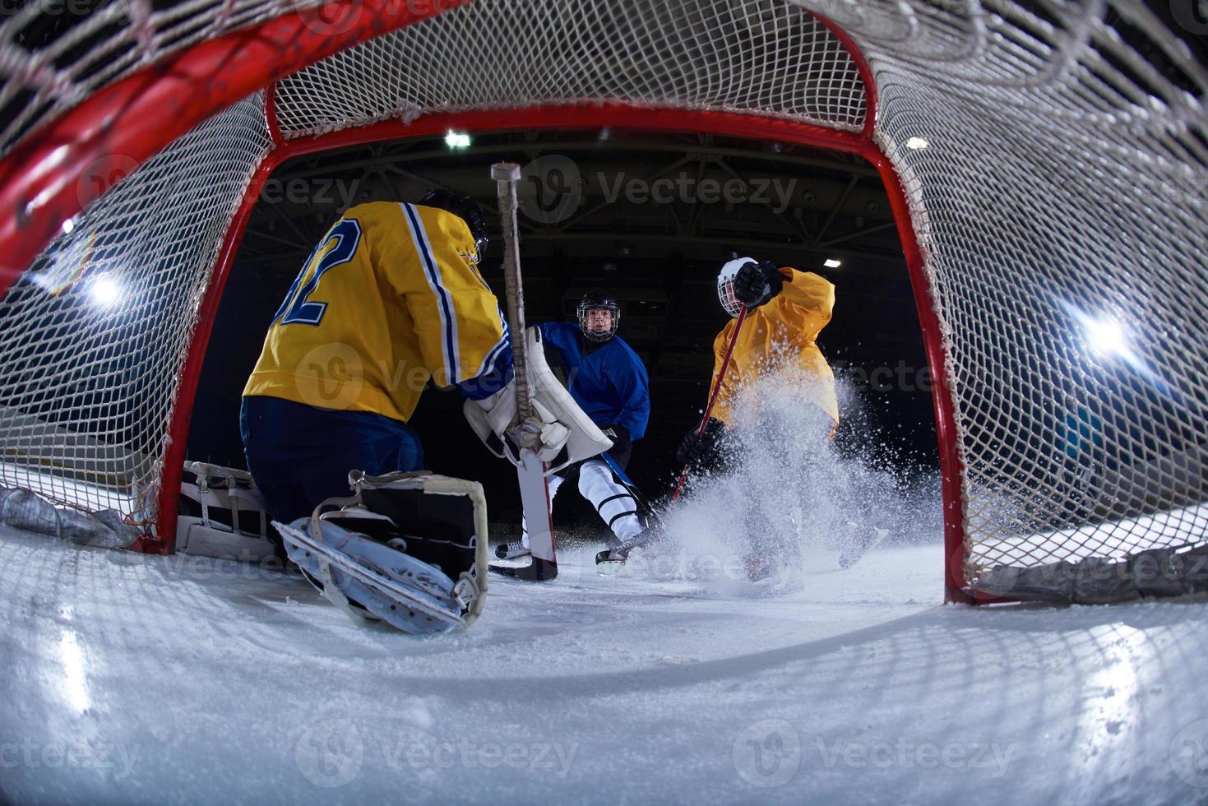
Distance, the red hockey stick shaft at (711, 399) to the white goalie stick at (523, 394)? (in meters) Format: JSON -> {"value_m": 2.20}
